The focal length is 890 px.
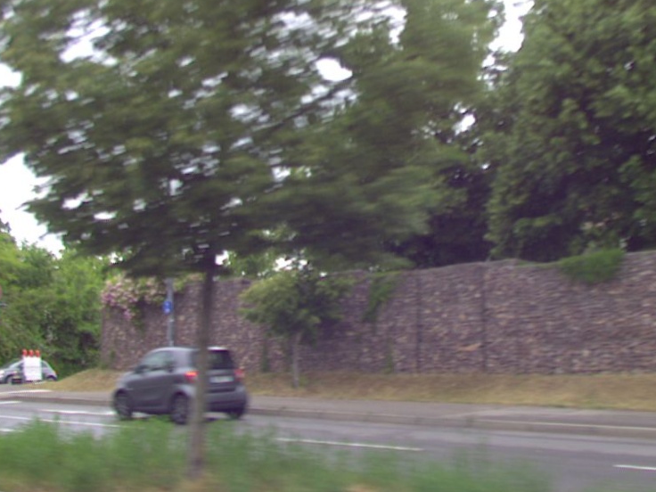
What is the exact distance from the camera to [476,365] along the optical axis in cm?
2295

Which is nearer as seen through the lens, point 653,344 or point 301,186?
point 301,186

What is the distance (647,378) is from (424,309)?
21.2 feet

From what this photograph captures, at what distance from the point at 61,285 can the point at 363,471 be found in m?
50.9

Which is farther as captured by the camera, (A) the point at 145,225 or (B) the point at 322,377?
(B) the point at 322,377

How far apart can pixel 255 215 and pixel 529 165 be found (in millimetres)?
18989

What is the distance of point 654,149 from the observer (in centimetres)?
2502

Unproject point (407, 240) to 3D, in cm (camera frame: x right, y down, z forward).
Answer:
(73, -5, 805)

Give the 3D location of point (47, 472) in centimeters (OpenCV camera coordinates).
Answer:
(-279, 221, 879)

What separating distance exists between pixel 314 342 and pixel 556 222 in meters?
7.37

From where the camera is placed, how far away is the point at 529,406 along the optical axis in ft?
66.3

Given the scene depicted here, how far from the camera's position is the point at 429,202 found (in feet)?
25.6

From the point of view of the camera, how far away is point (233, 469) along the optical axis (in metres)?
9.08

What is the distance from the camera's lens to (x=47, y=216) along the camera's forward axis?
7762 millimetres

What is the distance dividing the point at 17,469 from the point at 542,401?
13.8 meters

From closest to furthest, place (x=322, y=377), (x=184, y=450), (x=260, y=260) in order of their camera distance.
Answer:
(x=260, y=260), (x=184, y=450), (x=322, y=377)

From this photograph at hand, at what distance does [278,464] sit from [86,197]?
3526mm

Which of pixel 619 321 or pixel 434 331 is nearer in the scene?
pixel 619 321

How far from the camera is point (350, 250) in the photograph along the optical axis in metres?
8.04

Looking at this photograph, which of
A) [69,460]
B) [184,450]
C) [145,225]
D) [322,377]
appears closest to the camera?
[145,225]

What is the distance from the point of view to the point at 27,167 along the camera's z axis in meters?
9.07

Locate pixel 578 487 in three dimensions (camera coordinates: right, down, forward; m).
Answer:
(2.78, 2.59, 9.56)

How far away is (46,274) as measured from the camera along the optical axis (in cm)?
6933
